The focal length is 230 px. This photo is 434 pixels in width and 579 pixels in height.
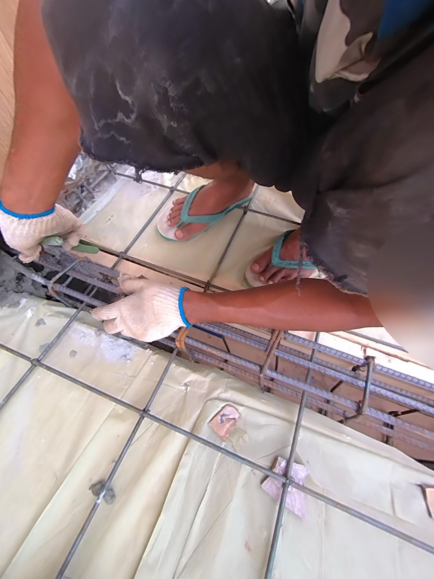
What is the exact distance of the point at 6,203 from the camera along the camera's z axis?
0.313 metres

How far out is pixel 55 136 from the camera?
27.1cm

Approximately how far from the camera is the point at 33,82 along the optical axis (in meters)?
0.225

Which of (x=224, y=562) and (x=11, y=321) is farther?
(x=11, y=321)

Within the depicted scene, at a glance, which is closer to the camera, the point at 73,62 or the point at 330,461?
the point at 73,62

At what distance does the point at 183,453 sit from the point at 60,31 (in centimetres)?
45.4

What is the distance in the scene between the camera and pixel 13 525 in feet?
0.988

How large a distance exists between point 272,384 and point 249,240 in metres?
0.322

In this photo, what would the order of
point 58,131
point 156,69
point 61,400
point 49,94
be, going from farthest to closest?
point 61,400 > point 58,131 > point 49,94 > point 156,69

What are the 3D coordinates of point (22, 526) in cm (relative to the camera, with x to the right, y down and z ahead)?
(-25.8, 31.5, 30.0)

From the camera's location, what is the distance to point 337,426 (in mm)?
371

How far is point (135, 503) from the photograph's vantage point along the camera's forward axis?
315 mm

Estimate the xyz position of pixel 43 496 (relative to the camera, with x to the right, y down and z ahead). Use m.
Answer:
(-0.243, 0.291, 0.316)

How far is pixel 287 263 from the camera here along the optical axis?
18.48 inches

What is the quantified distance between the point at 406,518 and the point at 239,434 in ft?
0.768

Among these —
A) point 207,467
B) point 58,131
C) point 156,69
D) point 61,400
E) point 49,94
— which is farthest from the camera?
point 61,400

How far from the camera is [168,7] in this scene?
0.120m

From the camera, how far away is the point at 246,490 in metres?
0.324

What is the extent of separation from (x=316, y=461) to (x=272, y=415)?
0.084m

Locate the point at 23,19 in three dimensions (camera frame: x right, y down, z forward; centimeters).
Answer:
(-17.6, -24.5, 20.5)

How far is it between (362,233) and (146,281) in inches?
13.01

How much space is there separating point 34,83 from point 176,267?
34.0 centimetres
